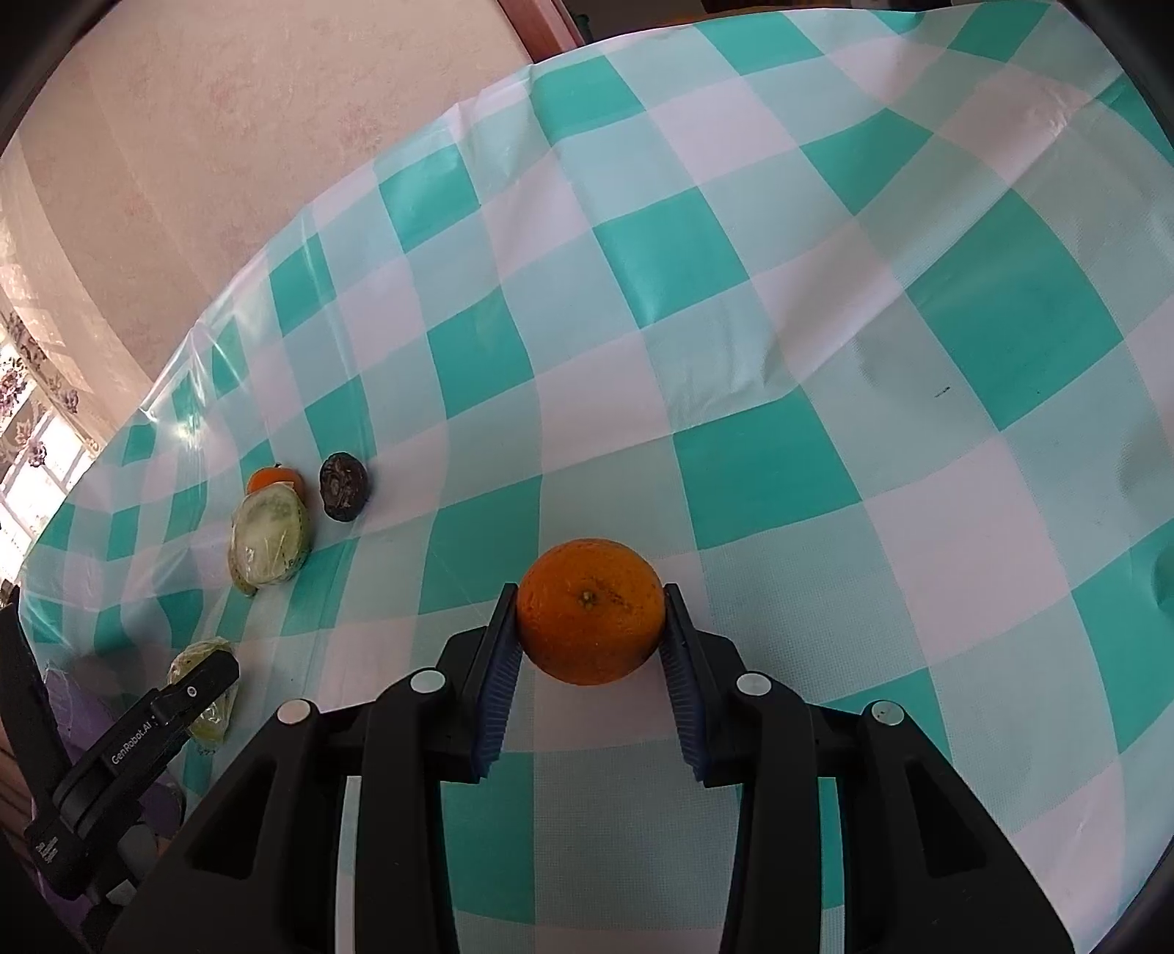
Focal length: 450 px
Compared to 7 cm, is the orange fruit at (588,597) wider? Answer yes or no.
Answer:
No.
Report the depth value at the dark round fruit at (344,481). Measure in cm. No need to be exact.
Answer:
23 cm.
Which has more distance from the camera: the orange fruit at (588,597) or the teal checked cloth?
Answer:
The teal checked cloth.
